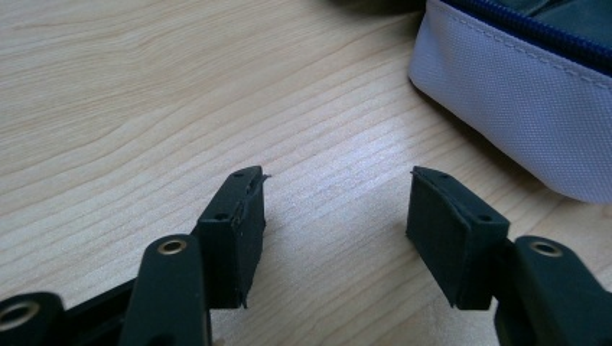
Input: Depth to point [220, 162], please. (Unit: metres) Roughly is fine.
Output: Roughly 0.12 metres from the viewpoint.
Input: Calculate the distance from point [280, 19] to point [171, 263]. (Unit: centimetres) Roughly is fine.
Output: 15 centimetres
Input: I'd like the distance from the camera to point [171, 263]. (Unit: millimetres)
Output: Somewhere near 61 millimetres.
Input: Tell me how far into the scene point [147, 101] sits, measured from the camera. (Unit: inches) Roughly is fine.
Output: The camera is 6 inches from point [147, 101].
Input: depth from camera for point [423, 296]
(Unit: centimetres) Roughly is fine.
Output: Depth: 10 centimetres.
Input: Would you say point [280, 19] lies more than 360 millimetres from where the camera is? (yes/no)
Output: no
